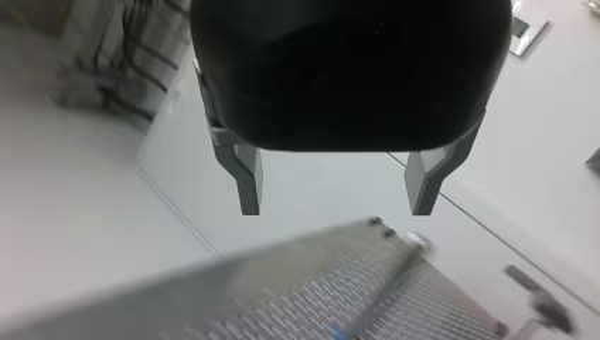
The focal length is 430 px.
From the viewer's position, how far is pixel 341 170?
127.2 centimetres

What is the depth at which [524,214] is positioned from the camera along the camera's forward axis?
1.215 m

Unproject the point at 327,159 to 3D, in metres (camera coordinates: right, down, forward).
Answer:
(0.068, -0.073, 1.296)

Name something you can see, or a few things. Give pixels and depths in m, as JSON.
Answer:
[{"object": "perforated table", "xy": [297, 282], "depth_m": 0.437}]

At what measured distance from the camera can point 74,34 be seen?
2.300 meters

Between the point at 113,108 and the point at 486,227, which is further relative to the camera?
the point at 113,108

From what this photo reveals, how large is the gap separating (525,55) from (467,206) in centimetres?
46.0

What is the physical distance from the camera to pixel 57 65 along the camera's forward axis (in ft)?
6.708

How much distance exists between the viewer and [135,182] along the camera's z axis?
1.667 metres

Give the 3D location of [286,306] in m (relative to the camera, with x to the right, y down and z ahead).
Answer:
(-0.017, 0.113, 0.393)

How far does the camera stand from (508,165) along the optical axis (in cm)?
122.2

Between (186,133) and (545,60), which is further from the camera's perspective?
(186,133)

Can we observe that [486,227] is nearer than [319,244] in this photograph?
No

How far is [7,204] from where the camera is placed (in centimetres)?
123.4

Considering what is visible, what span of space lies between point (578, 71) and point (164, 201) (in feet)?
4.657

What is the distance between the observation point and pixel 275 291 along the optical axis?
15.84 inches

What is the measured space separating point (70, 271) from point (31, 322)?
105.1cm

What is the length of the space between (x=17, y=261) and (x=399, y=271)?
117.5cm
